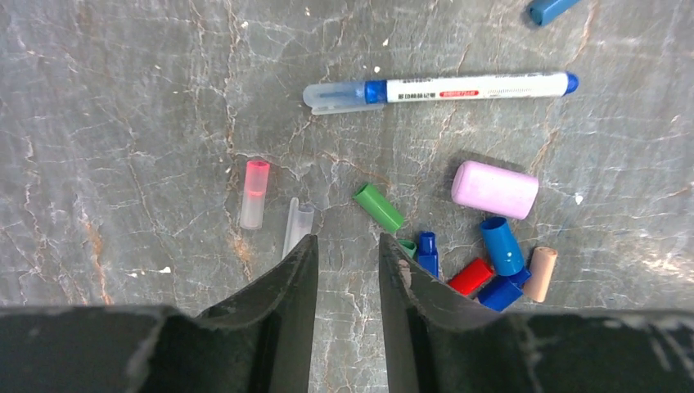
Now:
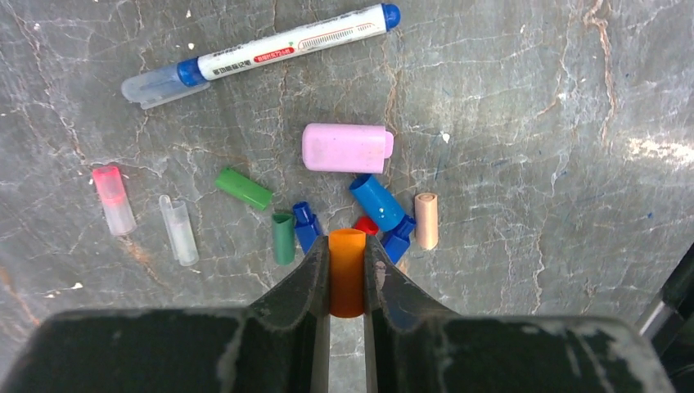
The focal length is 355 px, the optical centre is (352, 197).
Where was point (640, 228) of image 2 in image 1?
out of view
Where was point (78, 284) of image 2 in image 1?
[168, 269]
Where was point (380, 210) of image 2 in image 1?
[509, 254]
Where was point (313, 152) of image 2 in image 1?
[470, 187]
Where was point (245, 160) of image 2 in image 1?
[386, 182]
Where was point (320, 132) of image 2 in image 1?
[480, 170]
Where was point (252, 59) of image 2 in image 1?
[438, 93]
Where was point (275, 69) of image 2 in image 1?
[445, 105]
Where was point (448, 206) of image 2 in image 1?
[561, 264]
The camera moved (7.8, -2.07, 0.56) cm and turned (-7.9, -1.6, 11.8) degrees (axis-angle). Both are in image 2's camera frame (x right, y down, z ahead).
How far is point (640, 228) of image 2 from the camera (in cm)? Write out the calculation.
In image 1: out of view, so can't triangulate
Depth ≈ 20.3 cm
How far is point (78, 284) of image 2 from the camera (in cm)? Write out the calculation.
In image 1: (168, 269)
Lens distortion: small
Without the rotation = (168, 269) rotated by (7.9, 1.6, -11.8) degrees = (198, 252)
Shift in x = 198 − 78 = 120 px
Pixels from centre = 198 − 352 = -154 px
Depth = (focal length × move right − pixels from centre × move ahead) / shift = (355 × 7.8 − (-154) × 0.56) / 120 = (2769 − (-86.24)) / 120 = 2855.24 / 120 = 23.8 cm
